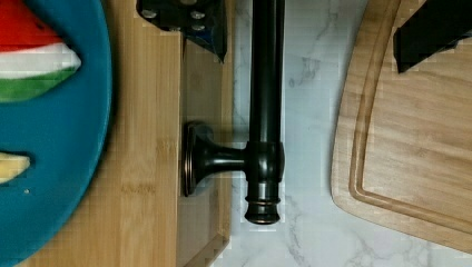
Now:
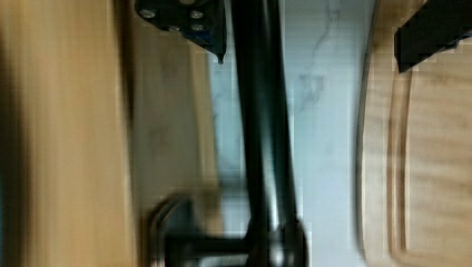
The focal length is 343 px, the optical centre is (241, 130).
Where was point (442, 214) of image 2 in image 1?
[391, 167]
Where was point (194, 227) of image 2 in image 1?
[212, 147]
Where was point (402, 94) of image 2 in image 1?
[373, 78]
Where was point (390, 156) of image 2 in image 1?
[358, 121]
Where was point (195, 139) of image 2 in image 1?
[220, 93]
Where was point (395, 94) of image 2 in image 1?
[368, 77]
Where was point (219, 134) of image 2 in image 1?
[238, 95]
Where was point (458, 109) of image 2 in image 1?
[412, 92]
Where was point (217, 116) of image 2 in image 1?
[237, 81]
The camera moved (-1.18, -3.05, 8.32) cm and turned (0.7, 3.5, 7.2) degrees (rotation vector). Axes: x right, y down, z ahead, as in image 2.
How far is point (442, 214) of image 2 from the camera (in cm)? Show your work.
Match in image 1: (391, 167)
Lens distortion: small
Corrected for the turn = (391, 167) rotated by (-0.7, -3.5, -7.2) degrees = (370, 153)
Shift in x = 370 - 442 = -72 px
Pixels from centre = 370 - 241 = 129 px
Depth = (focal length * move right - pixels from centre * move ahead) / shift = (343 * (-1.18) - 129 * 8.32) / (-72) = (-404.74 - 1073.28) / (-72) = -1478.02 / (-72) = 20.5 cm
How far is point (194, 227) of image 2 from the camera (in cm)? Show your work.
Match in image 1: (212, 147)
Lens distortion: small
Corrected for the turn = (212, 147) rotated by (-0.7, -3.5, -7.2) degrees = (193, 156)
Shift in y = 156 - 227 = -71 px
Pixels from centre = 156 - 130 = 26 px
Depth = (focal length * move down - pixels from centre * move ahead) / shift = (343 * (-3.05) - 26 * 8.32) / (-71) = (-1046.15 - 216.32) / (-71) = -1262.47 / (-71) = 17.8 cm
